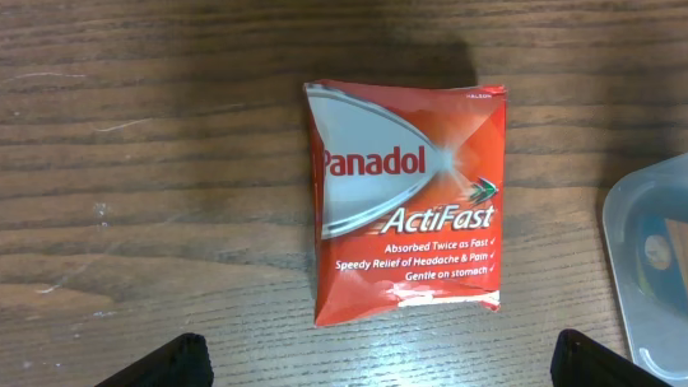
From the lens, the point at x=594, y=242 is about 180 millimeters away.
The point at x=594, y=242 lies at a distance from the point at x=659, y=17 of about 101 millimeters.
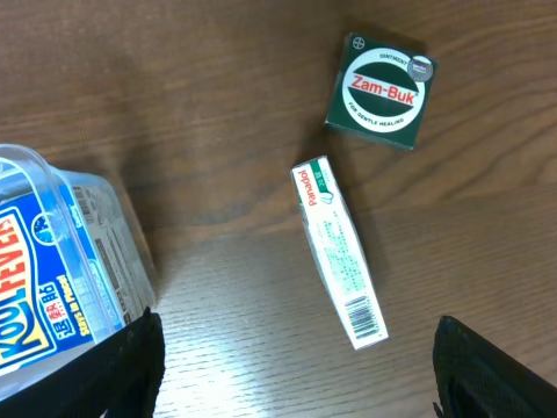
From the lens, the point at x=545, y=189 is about 278 millimeters away.
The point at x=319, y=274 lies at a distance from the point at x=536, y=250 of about 171 millimeters.
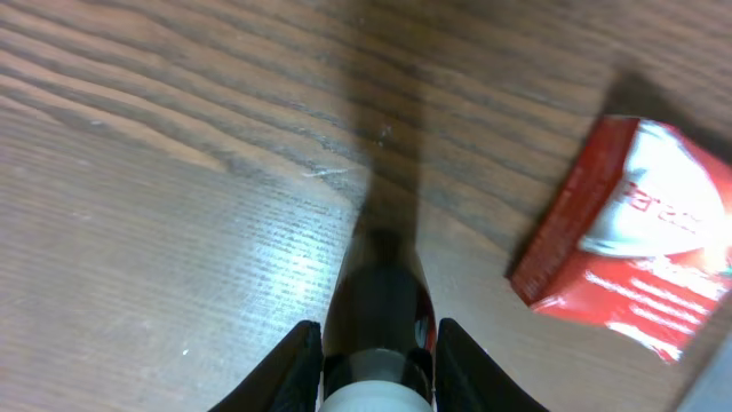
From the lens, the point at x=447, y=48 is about 155 millimeters away.
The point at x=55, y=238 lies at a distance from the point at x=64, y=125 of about 57 millimeters.
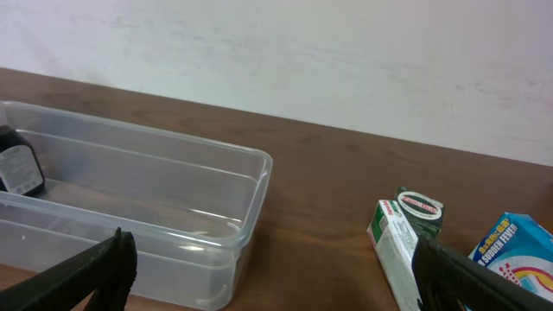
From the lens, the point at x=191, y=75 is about 601 millimeters away.
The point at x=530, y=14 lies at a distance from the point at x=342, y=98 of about 329 millimeters.
